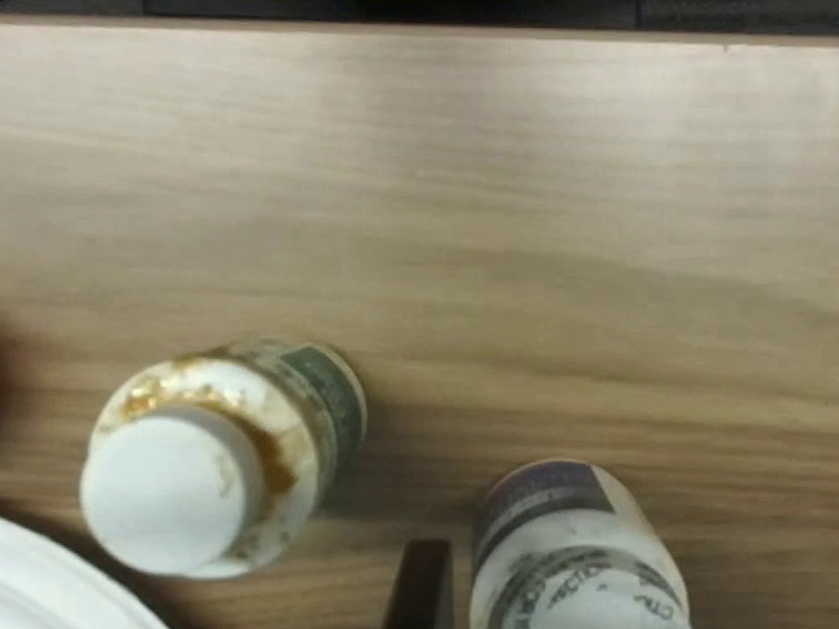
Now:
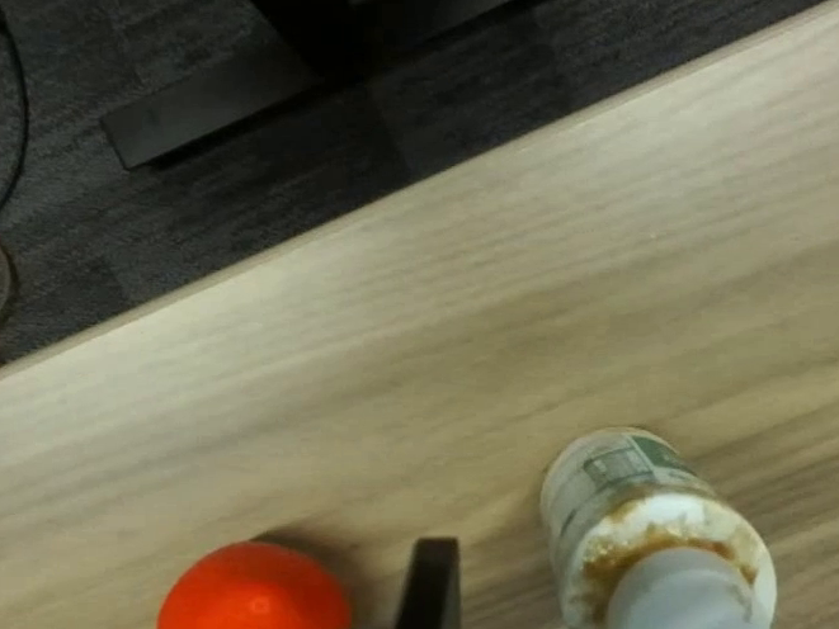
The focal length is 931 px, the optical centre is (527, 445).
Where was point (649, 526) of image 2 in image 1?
[205, 386]
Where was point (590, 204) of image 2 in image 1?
[373, 118]
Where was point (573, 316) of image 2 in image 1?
[315, 216]
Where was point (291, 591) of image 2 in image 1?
out of view
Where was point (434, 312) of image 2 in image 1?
[181, 151]
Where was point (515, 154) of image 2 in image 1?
[320, 36]
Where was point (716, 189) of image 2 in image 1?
[497, 159]
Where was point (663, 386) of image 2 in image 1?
[375, 322]
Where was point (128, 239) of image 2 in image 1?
hidden
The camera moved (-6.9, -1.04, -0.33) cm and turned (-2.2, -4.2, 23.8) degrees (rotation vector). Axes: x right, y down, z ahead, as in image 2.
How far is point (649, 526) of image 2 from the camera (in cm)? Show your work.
In image 1: (205, 386)
Lens distortion: small
With the camera's turn undone = (205, 386) rotated by (2.2, 4.2, -23.8) degrees = (274, 471)
Shift in x = 274 - 649 = -375 px
Pixels from centre = 274 - 527 = -253 px
Depth = (focal length · move right - pixels from centre · move ahead) / shift = (931 · (-6.9) - (-253) · (-0.33)) / (-375) = (-6423.9 - 83.49) / (-375) = -6507.39 / (-375) = 17.4 cm
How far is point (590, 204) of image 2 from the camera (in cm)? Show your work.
In image 1: (373, 118)
Lens distortion: small
With the camera's turn undone = (373, 118) rotated by (2.2, 4.2, -23.8) degrees = (314, 160)
Shift in x = 314 - 590 = -276 px
Pixels from centre = 314 - 527 = -213 px
Depth = (focal length · move right - pixels from centre · move ahead) / shift = (931 · (-6.9) - (-213) · (-0.33)) / (-276) = (-6423.9 - 70.29) / (-276) = -6494.19 / (-276) = 23.5 cm
